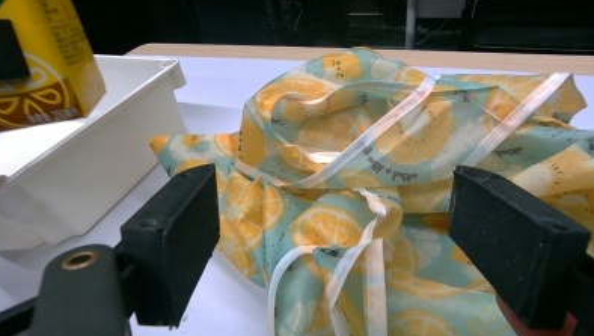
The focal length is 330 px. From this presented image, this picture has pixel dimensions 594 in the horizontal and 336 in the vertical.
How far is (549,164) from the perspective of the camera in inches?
6.31

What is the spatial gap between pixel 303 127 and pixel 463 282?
0.13 meters

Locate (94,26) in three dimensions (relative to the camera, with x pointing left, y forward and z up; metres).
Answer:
(0.859, 1.386, 0.601)

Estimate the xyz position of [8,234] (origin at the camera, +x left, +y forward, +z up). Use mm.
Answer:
(216, 249, -50)

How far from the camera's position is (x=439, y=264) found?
205mm

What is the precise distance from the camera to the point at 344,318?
5.06 inches

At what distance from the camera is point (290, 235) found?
0.565 ft

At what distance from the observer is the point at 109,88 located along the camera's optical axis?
1.282 ft

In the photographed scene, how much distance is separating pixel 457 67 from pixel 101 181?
41.8 centimetres

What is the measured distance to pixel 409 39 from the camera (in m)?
1.61

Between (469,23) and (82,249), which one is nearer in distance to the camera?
(82,249)

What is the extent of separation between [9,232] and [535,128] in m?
0.35

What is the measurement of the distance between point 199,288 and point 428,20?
1799mm

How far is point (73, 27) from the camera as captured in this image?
15.6 cm

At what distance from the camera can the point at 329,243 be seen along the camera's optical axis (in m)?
0.17

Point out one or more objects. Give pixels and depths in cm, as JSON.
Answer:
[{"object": "tray", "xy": [91, 149], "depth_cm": 26.4}, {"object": "bag", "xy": [407, 180], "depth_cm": 17.5}, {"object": "carton", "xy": [39, 53], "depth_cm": 13.8}]

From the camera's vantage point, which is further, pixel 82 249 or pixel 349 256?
pixel 349 256

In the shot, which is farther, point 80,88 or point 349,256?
point 80,88
